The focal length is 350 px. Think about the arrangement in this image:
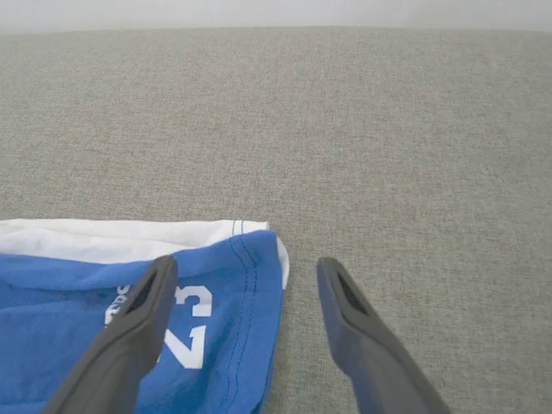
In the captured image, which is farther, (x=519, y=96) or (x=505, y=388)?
(x=519, y=96)

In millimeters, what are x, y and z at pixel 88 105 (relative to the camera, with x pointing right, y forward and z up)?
(-150, 278, 82)

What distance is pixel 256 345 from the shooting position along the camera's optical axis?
0.510 ft

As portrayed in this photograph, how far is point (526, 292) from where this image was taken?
0.588ft

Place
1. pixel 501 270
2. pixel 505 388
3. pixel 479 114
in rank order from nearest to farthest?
pixel 505 388 → pixel 501 270 → pixel 479 114

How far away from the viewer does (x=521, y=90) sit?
28.2 centimetres

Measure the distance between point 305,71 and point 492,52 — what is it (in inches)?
6.33

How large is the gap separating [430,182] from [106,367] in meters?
0.208

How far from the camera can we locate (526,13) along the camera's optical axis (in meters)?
0.428

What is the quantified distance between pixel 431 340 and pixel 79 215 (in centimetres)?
20.9

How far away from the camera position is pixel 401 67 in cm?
30.2

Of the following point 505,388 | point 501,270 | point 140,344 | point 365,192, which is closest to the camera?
point 140,344

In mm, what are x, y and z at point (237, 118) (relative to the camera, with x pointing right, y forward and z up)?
(-29, 262, 64)

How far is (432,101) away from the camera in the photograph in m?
0.272

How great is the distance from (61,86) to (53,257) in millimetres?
193

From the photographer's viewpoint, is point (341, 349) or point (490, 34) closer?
point (341, 349)

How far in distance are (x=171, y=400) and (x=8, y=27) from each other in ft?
2.015

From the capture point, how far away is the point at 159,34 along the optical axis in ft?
1.214

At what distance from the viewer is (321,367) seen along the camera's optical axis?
158 mm

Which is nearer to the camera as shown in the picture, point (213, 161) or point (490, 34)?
point (213, 161)

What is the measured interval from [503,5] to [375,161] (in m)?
0.334

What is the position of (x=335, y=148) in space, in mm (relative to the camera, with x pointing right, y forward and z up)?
(39, 241, 39)

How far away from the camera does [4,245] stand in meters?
0.178
